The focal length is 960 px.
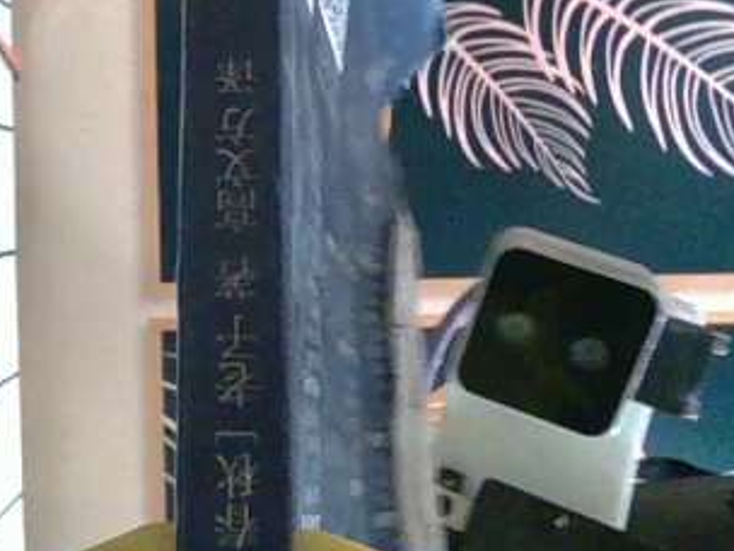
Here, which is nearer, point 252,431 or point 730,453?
point 252,431

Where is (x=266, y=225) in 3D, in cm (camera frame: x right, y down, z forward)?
(-0.8, -0.4, 7.1)

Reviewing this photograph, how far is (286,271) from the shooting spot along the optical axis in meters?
0.070

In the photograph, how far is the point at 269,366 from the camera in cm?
6.8

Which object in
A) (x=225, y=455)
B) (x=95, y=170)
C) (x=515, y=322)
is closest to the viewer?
(x=225, y=455)

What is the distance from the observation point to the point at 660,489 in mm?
333

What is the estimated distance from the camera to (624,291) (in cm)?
24.8

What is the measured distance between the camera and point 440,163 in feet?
2.792

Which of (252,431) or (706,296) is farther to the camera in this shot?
(706,296)

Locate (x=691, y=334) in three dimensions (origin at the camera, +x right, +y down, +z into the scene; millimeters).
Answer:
(79, 14, 251)

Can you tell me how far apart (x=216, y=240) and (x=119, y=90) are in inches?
31.05

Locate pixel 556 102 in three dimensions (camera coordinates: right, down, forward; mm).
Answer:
(160, -149, 852)

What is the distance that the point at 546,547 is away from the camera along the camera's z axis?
0.246 m

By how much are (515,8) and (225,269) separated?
32.24 inches

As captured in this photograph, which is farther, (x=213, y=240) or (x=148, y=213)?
(x=148, y=213)

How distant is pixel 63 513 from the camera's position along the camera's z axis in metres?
0.824

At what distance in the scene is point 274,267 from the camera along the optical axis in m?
0.070

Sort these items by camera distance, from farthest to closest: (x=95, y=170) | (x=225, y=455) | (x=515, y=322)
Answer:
1. (x=95, y=170)
2. (x=515, y=322)
3. (x=225, y=455)

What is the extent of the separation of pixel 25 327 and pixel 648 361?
2.186 ft

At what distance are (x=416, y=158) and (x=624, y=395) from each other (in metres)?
0.612

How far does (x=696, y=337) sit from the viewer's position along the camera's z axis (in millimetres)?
252

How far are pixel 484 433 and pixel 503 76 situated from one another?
636 mm

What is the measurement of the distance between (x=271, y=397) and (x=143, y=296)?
30.79 inches
